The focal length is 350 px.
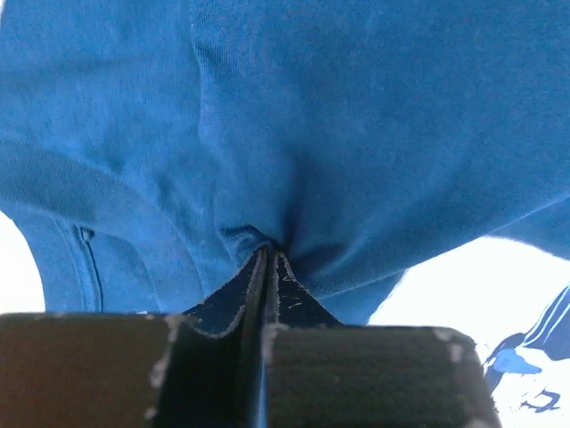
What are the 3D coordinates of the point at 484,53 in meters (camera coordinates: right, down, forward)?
(0.067, -0.055, 0.116)

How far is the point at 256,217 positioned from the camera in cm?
14.2

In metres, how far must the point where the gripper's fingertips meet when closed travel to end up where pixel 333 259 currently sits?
0.03

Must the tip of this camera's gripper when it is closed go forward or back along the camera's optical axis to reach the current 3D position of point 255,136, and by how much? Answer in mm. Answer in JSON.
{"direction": "back", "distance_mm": 23}

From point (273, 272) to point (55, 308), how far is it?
0.12 meters

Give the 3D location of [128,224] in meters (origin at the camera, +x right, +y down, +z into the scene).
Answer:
(-0.063, 0.003, 0.141)

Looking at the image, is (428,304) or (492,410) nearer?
(492,410)

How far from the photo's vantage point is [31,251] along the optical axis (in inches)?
5.93

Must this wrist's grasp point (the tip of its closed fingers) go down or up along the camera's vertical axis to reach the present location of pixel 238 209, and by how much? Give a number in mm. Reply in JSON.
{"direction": "up", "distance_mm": 20}

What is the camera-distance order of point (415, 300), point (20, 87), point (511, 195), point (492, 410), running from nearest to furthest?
point (492, 410), point (20, 87), point (511, 195), point (415, 300)

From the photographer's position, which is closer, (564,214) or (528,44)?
(528,44)

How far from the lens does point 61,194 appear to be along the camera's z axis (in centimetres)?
12.7

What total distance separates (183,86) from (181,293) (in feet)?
0.30

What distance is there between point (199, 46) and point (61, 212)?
0.08 m

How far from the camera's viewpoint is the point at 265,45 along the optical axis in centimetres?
11.2

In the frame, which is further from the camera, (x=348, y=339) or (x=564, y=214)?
(x=564, y=214)

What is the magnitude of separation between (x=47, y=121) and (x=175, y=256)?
0.228 feet

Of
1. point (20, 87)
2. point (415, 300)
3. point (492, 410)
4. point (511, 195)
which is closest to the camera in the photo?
point (492, 410)

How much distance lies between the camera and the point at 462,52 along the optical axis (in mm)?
115

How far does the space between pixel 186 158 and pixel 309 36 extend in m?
0.06

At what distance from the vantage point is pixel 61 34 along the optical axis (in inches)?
4.21

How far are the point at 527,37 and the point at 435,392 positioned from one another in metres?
0.13

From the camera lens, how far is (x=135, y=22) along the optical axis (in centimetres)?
10.7

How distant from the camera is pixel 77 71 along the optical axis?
4.36 inches

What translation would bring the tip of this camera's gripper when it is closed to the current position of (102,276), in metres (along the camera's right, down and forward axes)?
(-0.077, 0.010, 0.008)

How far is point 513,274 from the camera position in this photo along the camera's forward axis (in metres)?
0.17

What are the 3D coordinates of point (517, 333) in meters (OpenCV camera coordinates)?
(0.129, 0.065, 0.191)
